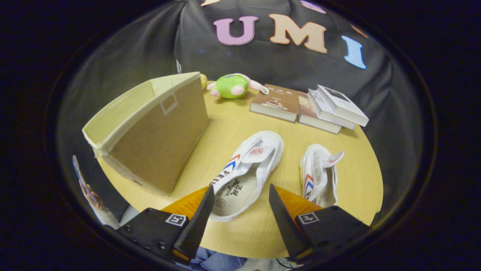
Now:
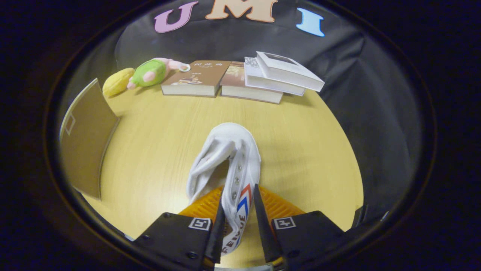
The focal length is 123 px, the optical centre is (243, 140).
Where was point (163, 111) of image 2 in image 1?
[254, 126]
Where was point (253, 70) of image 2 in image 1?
[322, 105]
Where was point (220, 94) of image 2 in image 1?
[298, 121]
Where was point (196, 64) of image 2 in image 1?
[270, 89]
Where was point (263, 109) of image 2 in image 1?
[327, 137]
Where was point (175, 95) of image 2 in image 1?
[260, 114]
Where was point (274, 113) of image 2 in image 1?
[334, 141]
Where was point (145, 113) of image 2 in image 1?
[235, 123]
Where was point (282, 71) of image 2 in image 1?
[343, 110]
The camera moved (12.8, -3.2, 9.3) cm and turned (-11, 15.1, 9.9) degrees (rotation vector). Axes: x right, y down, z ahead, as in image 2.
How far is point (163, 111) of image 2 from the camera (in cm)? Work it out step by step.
Same point in image 1: (254, 126)
Lens distortion: too large to triangulate
Estimated depth ≈ 25.9 cm
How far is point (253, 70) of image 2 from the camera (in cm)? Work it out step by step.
Same point in image 1: (322, 105)
Lens distortion: too large to triangulate
Estimated depth ≈ 30.6 cm
